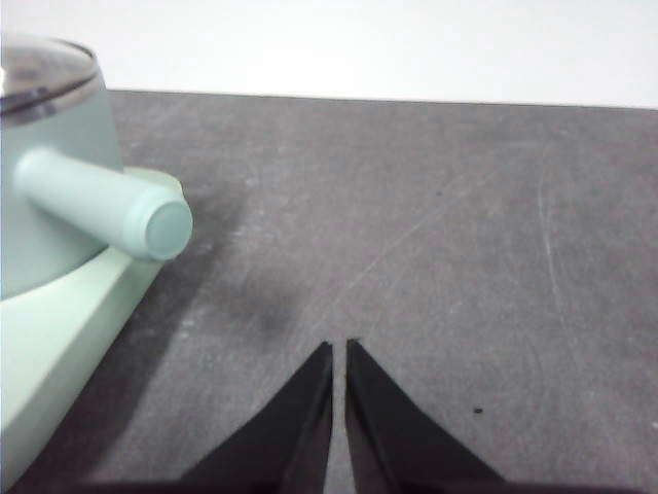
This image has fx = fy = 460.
distance from camera to the surface at (561, 283), in inches? Leave out the unit.
=> 13.3
Would you say the surface at (395, 454) is behind the surface at (252, 50), depth-wise, from the camera's view? Answer yes or no.
=> No
Is the surface at (343, 139) at less than 17 in from the camera? Answer yes or no.
=> No
Is the surface at (247, 336) nearer to the camera than the surface at (515, 268), or the other way round?
=> surface at (247, 336)
Estimate how far the surface at (252, 50) lies from the surface at (378, 230) in the physical scene. Give it in inches. Leave out the unit.
=> 16.3
Give the depth of the surface at (378, 230) relative to the camera. Give it in inches. Leave out the unit.
=> 15.4
How far do you reckon the surface at (343, 139) is from the surface at (515, 268), in inches? Leave out the unit.
=> 11.2
